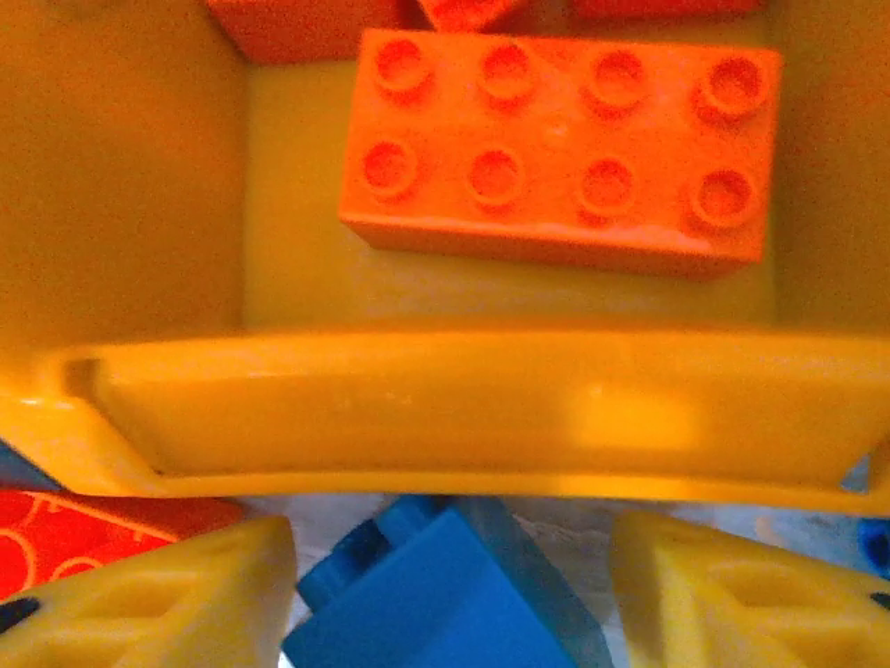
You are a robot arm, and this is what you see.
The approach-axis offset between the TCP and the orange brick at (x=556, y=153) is 0.016 meters.
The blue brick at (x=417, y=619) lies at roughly 0.071 meters from the camera.
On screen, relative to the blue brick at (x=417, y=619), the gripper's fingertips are higher.
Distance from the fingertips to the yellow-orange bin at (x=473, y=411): 0.045 meters.
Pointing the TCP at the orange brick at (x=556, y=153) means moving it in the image up.
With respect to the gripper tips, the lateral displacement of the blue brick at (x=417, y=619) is 0.005 meters left.
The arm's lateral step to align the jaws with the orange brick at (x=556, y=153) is 0.016 meters right.
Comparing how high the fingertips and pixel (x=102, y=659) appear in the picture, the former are higher.
